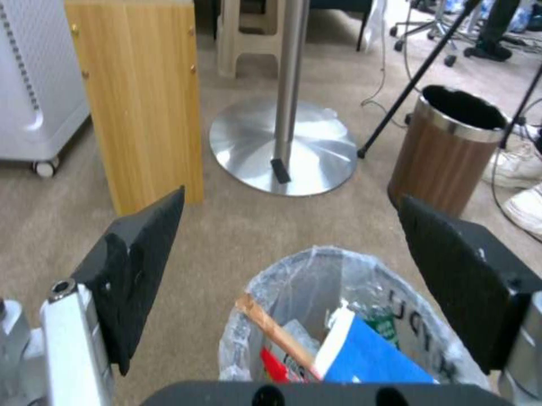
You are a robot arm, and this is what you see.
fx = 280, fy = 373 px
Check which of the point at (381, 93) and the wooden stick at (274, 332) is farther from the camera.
That would be the point at (381, 93).
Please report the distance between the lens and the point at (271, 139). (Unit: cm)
101.3 centimetres from the camera.
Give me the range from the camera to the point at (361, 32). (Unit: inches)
Its depth is about 69.4 inches.
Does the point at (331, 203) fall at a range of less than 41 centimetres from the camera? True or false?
False
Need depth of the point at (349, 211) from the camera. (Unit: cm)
Approximately 82.4 centimetres.
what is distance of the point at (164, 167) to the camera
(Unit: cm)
Estimated at 70.6 centimetres.
